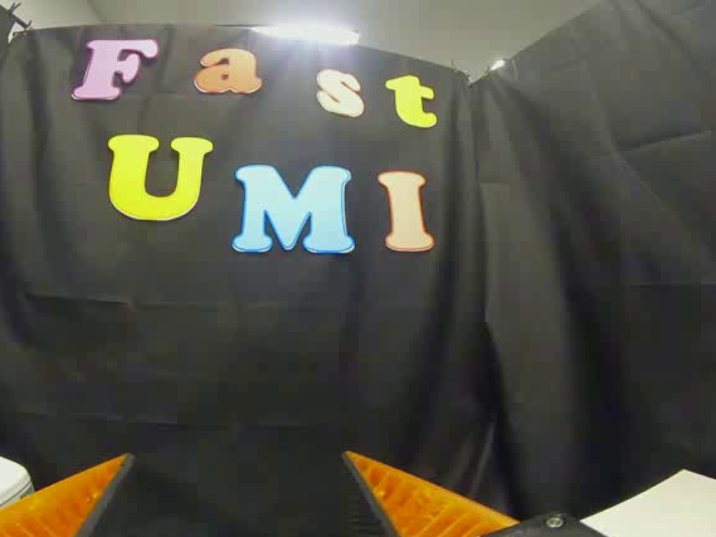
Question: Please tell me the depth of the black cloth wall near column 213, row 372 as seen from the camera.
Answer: Depth: 41.3 in.

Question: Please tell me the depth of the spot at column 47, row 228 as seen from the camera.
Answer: Depth: 35.5 in.

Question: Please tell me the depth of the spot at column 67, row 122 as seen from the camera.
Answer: Depth: 37.5 in.

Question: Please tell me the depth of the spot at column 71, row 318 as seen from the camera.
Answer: Depth: 35.7 in.

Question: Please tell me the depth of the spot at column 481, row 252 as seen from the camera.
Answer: Depth: 52.8 in.

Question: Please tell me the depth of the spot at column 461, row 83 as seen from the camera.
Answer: Depth: 60.9 in.

